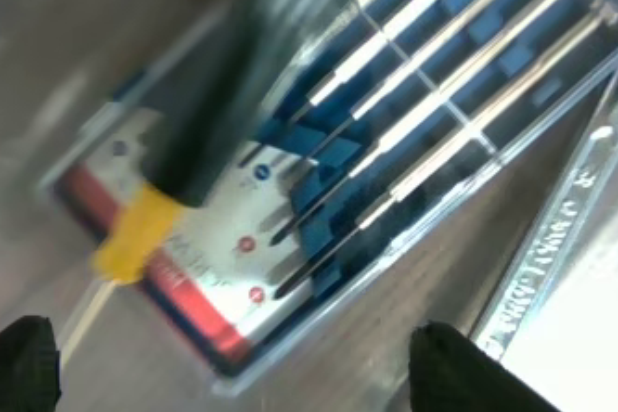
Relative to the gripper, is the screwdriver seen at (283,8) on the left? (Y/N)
N

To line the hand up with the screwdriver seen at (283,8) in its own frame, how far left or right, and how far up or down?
0.012m to the right / 0.038m up.

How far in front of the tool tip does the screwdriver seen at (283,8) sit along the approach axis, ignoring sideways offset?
About 0.067m.

